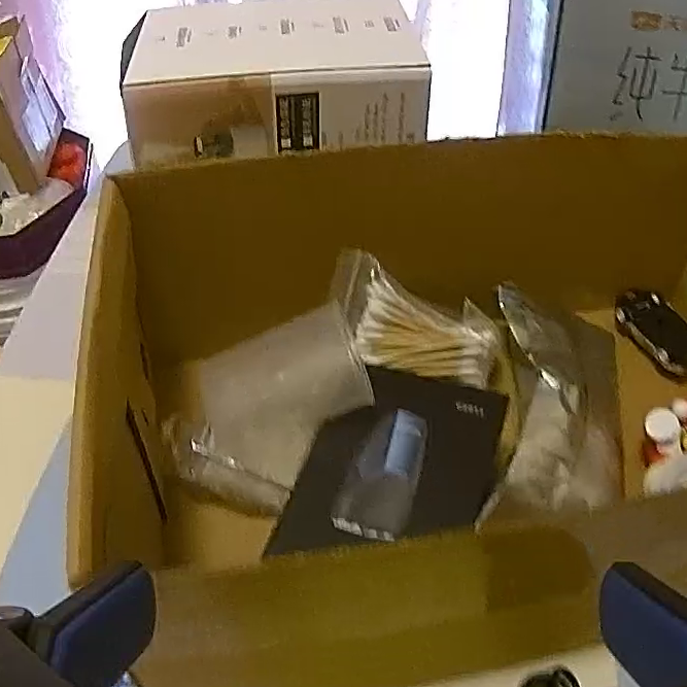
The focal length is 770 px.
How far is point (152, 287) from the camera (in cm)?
38.2
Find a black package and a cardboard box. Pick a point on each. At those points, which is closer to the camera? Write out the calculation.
Black package: at (403, 467), depth ≈ 32.8 cm
Cardboard box: at (552, 215), depth ≈ 40.2 cm
Comparison: 32.8 < 40.2
Answer: black package
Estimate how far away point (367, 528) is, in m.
0.306
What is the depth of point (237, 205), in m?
0.358
